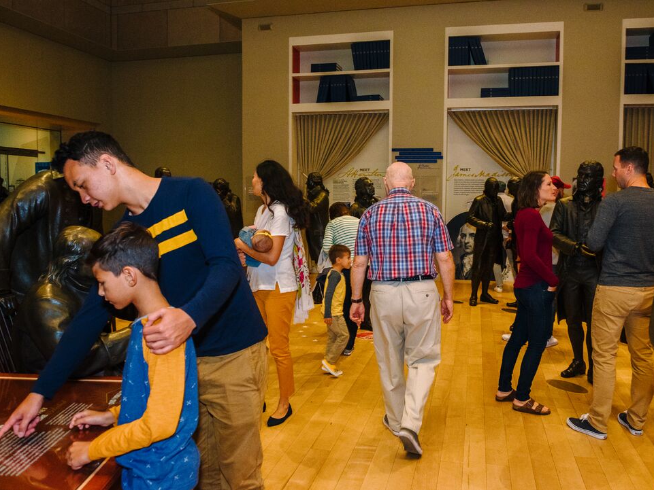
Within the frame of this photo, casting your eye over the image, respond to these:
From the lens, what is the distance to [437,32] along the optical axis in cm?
838

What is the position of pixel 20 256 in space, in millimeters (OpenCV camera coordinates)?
(-1568, 59, 2882)

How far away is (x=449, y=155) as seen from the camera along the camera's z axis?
354 inches

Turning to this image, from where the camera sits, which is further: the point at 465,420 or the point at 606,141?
the point at 606,141

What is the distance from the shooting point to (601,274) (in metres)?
3.10

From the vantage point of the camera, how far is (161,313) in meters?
1.23

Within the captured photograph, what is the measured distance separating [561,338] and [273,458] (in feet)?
11.8

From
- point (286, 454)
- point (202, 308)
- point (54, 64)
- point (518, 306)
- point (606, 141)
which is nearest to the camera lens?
point (202, 308)

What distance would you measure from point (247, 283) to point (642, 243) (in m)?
2.25

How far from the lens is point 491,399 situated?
3740 mm

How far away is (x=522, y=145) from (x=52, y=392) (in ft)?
26.6

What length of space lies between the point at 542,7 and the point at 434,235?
21.5 feet

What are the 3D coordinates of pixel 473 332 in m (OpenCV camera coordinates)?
(1.47, 0.88, 5.60)

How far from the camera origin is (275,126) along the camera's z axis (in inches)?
361

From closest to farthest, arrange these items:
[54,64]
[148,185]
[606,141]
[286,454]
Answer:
[148,185] < [286,454] < [606,141] < [54,64]

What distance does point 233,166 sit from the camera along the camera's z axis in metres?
10.7

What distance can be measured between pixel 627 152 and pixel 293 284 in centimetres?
196

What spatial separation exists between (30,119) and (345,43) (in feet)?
18.1

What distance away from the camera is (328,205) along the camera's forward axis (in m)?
8.11

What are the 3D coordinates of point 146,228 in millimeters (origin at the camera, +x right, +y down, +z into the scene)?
(-494, -47, 1538)

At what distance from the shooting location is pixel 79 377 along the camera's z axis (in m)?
1.84

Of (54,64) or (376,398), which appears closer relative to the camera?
(376,398)

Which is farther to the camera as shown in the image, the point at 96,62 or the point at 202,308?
the point at 96,62
